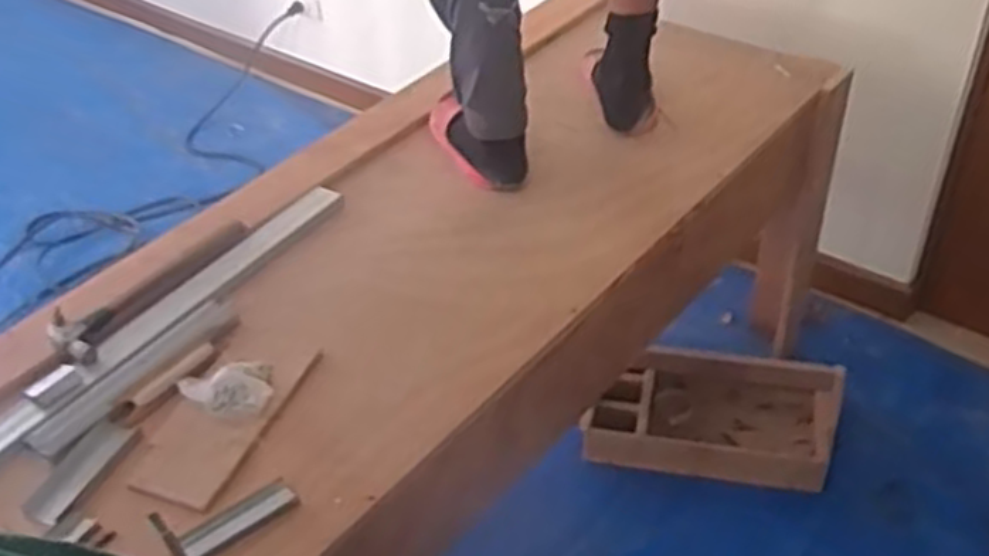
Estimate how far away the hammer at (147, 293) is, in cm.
136.8
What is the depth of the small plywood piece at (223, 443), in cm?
119.8
